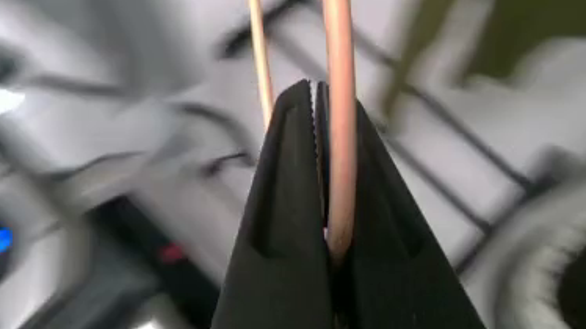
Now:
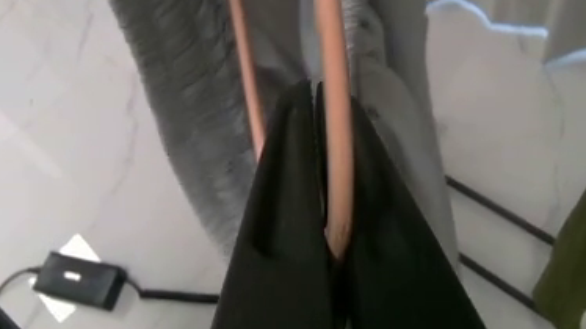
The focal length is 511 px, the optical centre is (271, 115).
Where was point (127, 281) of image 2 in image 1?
[20, 65]
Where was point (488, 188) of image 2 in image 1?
[372, 36]
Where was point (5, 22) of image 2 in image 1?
out of view
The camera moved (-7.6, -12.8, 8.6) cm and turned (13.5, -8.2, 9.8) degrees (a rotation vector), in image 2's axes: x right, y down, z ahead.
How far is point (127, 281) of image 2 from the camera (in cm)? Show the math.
In image 1: (20, 65)
Lens distortion: small
With the camera's turn undone = (20, 65) rotated by (-13.5, 8.2, -9.8) degrees = (108, 221)
Disparity in y = 221 − 281 = -60 px
Pixels from centre = 221 − 115 = 106 px
Depth = (focal length × move down − pixels from centre × move ahead) ÷ disparity = (511 × (-12.8) − 106 × 8.6) ÷ (-60) = (-6540.8 − 911.6) ÷ (-60) = -7452.4 ÷ (-60) = 124.2 cm
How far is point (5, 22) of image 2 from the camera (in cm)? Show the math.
In image 1: out of view, so can't triangulate
Estimated depth ≈ 192.3 cm
